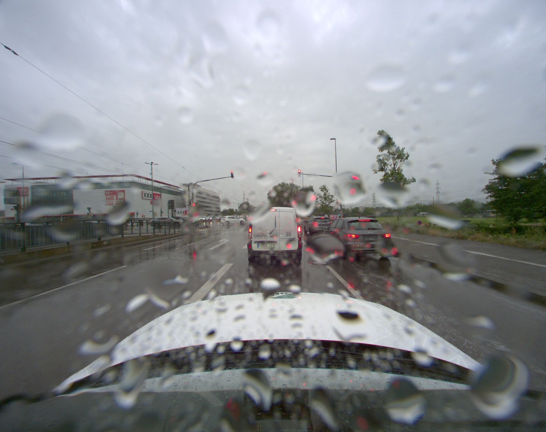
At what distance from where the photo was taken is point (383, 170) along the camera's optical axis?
1734 cm

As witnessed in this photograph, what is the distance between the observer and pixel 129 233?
11.7 meters

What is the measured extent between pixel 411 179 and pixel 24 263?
2078cm

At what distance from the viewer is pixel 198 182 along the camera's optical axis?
23.6 meters

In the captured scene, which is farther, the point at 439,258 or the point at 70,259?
the point at 70,259

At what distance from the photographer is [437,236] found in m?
10.6

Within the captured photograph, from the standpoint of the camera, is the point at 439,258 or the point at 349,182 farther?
the point at 349,182

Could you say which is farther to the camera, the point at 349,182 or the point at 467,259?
the point at 349,182

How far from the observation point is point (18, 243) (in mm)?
6692

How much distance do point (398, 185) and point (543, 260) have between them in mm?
12172

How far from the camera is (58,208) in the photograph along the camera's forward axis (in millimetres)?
19619

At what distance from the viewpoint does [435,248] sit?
762 cm

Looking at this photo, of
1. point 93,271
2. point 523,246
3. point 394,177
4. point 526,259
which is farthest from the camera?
point 394,177

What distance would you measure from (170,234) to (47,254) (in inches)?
342

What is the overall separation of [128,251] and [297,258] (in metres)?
10.3

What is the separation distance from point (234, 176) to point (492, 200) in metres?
38.2

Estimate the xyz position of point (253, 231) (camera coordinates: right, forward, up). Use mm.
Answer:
(-720, 6331, -523)

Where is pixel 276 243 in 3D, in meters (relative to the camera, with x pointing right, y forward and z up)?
(0.00, 6.25, -0.86)

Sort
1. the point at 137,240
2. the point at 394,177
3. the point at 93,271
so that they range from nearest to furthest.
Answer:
the point at 93,271 → the point at 137,240 → the point at 394,177

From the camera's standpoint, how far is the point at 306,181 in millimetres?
24085

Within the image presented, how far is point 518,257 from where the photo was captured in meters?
5.77

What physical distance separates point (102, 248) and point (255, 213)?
7.87m

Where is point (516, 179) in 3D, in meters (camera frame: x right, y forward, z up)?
(35.00, 29.81, 5.10)
